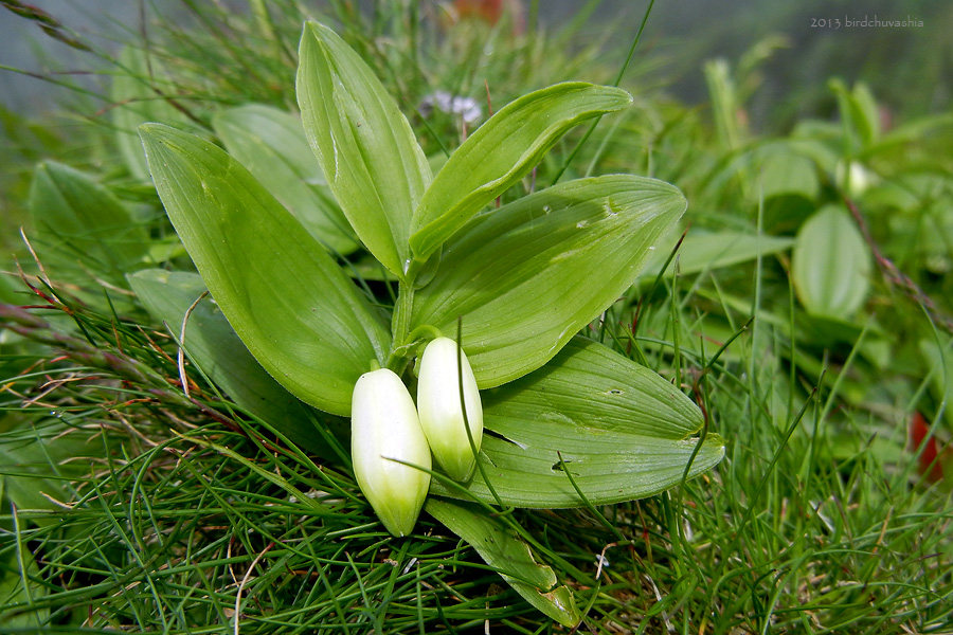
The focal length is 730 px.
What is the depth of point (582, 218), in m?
0.109
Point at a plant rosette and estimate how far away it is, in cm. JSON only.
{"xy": [445, 280], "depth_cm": 11.2}
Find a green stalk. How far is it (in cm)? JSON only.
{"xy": [400, 326], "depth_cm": 10.9}
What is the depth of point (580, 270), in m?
0.106
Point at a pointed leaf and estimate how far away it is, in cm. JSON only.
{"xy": [588, 433], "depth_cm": 10.3}
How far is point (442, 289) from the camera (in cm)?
11.1
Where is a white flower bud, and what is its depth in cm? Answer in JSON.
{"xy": [384, 445], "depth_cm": 9.6}
